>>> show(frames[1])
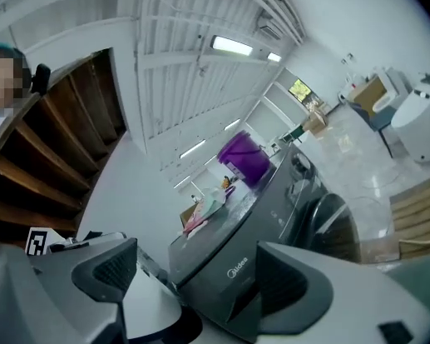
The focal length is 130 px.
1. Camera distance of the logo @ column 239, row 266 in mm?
191 mm
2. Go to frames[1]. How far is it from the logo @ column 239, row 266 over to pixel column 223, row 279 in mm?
36 mm
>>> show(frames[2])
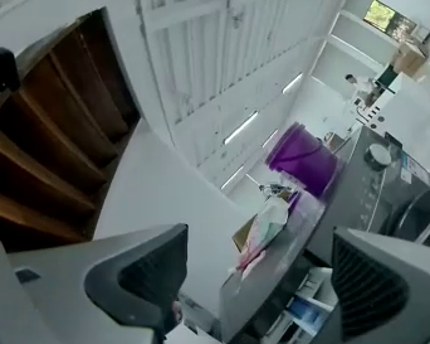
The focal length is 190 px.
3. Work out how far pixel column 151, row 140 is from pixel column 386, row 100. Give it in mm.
3079 mm
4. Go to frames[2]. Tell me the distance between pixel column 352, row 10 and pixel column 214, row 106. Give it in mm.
4444 mm
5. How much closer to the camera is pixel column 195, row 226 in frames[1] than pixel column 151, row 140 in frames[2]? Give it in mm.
1560 mm
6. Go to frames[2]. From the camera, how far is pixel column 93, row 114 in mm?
1483 mm
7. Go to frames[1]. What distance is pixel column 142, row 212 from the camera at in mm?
1382 mm
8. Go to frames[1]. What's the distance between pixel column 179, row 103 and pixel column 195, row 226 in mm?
2678 mm
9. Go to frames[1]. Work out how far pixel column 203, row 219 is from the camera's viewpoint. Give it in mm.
487 mm
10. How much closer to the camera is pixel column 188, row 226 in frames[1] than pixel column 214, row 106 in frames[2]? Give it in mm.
2566 mm
